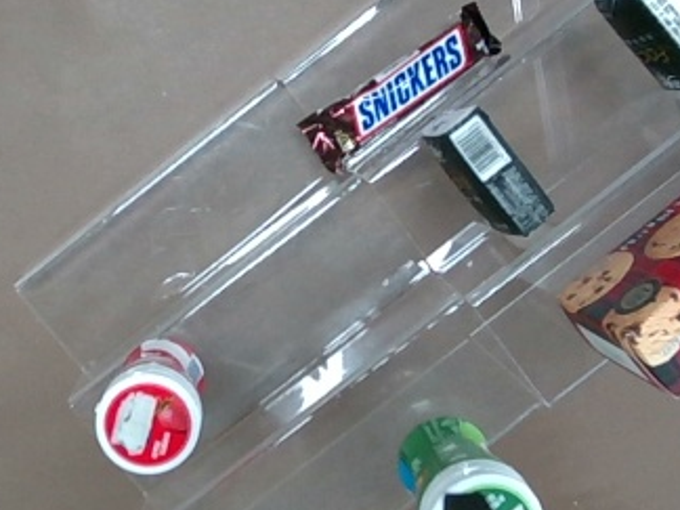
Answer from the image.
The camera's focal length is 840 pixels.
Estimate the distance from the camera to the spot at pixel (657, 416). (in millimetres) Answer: 636 millimeters
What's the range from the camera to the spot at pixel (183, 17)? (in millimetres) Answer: 563 millimeters
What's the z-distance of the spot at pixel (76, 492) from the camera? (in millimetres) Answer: 601 millimeters
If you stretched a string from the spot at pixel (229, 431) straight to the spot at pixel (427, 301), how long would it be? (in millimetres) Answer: 167 millimeters
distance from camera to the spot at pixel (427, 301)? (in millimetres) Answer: 575 millimeters
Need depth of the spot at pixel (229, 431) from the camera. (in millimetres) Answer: 594 millimeters
